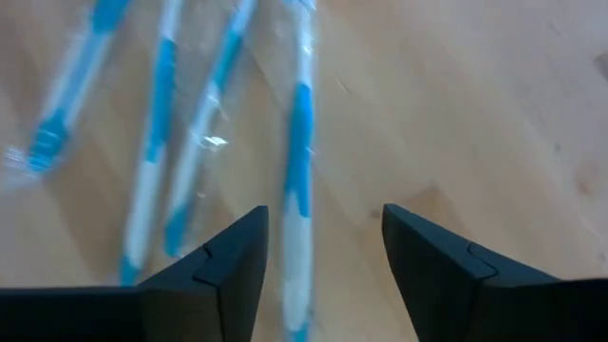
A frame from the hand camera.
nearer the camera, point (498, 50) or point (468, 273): point (468, 273)
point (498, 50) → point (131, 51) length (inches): 6.8
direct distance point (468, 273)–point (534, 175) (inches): 3.9
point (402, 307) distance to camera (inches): 5.3
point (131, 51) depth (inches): 6.0
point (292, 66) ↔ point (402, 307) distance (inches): 4.7
